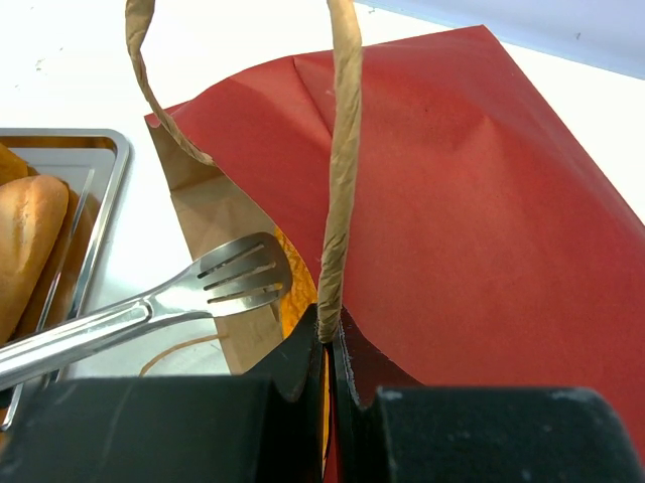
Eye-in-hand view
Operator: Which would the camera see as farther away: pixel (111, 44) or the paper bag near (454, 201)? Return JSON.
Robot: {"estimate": "pixel (111, 44)"}
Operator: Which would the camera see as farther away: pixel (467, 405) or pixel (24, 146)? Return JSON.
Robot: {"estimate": "pixel (24, 146)"}
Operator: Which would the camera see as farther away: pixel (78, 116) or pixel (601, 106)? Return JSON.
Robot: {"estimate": "pixel (78, 116)"}
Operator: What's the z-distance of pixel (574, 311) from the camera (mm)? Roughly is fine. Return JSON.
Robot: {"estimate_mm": 286}
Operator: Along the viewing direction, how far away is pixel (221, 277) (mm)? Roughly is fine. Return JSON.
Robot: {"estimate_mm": 250}
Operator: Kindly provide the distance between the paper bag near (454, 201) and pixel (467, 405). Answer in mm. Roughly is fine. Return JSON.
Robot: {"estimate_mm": 288}
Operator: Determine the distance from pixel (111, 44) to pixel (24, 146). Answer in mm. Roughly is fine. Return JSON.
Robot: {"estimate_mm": 165}
